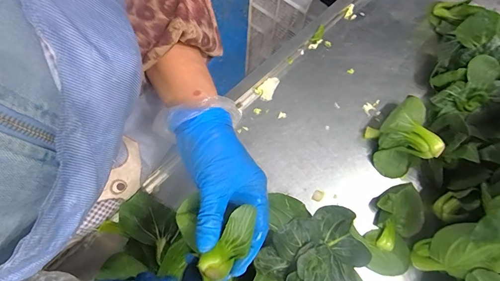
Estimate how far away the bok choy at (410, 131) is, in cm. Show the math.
Endpoints: (376, 170), (439, 136)
Real span ≈ 9.6 cm
Apparent span = √((439 − 376)² + (170 − 136)²) = 72 px
Focal length ≈ 330 px
Depth = focal length × real span / apparent span = 330 × 9.6 / 72 = 44.0 cm
